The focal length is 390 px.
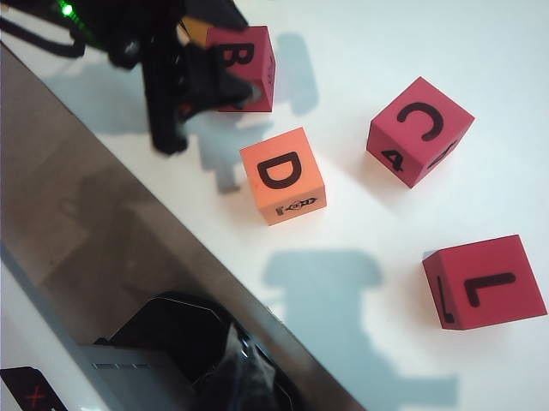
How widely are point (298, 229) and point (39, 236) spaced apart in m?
1.19

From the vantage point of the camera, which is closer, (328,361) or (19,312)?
(328,361)

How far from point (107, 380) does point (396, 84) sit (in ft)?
1.86

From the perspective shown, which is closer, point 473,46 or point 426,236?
point 426,236

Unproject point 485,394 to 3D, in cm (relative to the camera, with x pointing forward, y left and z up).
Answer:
(26.9, -14.1, -13.1)

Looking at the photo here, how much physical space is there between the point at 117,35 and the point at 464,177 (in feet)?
0.87

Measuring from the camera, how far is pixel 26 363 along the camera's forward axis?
31.9 cm

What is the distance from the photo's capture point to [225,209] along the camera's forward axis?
33.4 centimetres

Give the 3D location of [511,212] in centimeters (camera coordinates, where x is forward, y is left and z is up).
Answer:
(30.0, -17.8, -0.7)

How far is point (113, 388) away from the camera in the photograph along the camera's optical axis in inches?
22.72

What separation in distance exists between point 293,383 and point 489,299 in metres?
0.87

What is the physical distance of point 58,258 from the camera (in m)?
1.20

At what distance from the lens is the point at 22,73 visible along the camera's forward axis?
142.8 centimetres

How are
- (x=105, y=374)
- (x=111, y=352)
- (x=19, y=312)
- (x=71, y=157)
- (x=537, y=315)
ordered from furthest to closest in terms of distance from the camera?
(x=71, y=157), (x=111, y=352), (x=105, y=374), (x=19, y=312), (x=537, y=315)

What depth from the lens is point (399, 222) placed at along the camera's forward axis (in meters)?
0.31

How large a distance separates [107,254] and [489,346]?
1118 mm

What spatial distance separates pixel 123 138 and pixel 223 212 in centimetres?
12.6

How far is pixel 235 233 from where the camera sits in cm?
32.6

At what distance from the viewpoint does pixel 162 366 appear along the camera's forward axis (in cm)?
83.4

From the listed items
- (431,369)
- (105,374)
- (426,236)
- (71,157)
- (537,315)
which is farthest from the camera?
(71,157)

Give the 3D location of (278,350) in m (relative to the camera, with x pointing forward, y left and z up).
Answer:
(1.034, 0.003, -0.388)

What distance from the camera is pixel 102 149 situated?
1.29m

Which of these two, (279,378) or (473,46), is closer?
(473,46)
